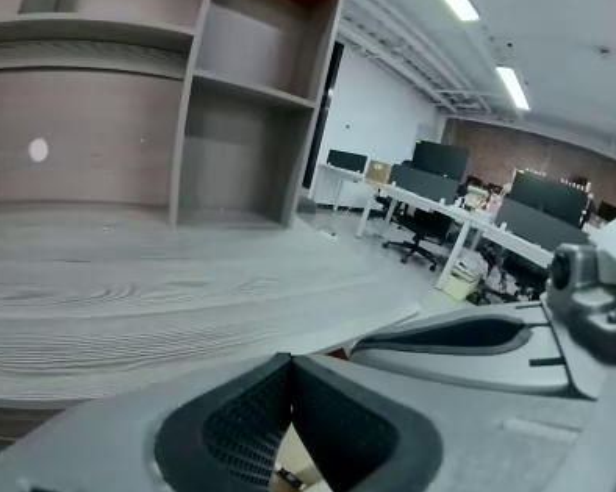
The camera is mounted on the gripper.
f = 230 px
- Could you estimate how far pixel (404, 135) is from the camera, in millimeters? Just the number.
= 4201
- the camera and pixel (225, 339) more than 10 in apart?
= no
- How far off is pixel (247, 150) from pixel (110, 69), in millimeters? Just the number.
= 348
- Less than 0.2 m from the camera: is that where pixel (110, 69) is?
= no
